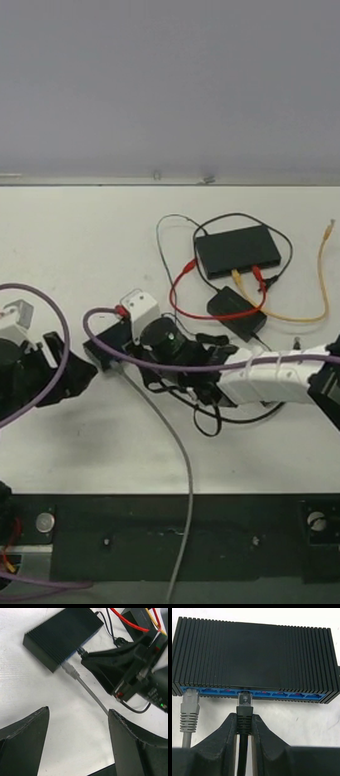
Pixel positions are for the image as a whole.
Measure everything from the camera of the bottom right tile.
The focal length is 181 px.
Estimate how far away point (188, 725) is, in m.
0.14
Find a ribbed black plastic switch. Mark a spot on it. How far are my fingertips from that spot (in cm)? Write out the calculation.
Where the fingertips would meet: pixel (244, 717), depth ~ 14.9 cm
Ribbed black plastic switch: pixel (251, 654), depth ~ 14.9 cm
Ahead = object depth - fingertip depth = 14.9 - 14.9 = 0.0 cm
Right of the fingertips ~ 0.6 cm
Down from the fingertips ~ -5.2 cm
Total distance = sqrt(ahead**2 + right**2 + down**2) = sqrt(0.0**2 + 0.6**2 + (-5.2)**2) = 5.2 cm
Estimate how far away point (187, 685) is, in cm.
14.0
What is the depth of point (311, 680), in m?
0.14
